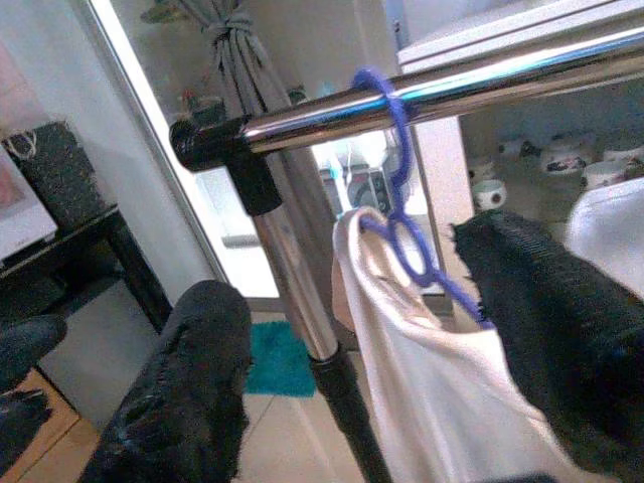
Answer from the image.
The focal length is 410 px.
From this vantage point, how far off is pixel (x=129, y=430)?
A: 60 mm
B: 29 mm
A
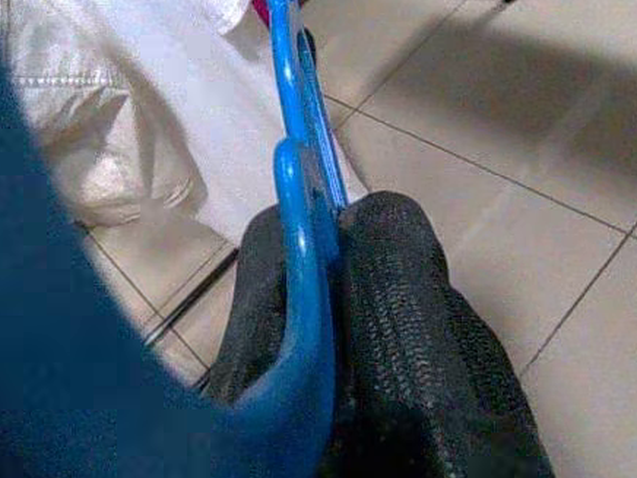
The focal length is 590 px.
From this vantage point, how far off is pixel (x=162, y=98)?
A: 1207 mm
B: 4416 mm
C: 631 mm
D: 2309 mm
C
